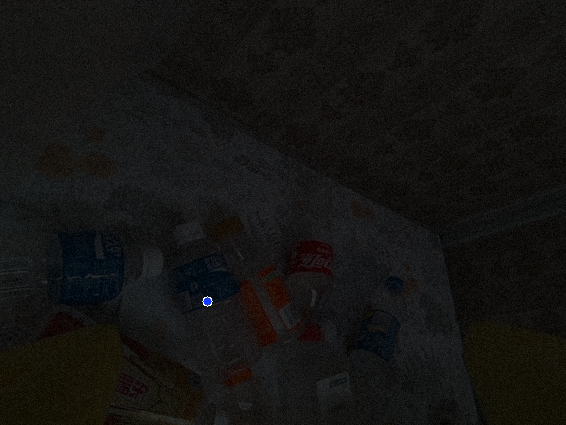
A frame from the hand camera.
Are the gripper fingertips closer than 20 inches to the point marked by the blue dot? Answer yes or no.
yes
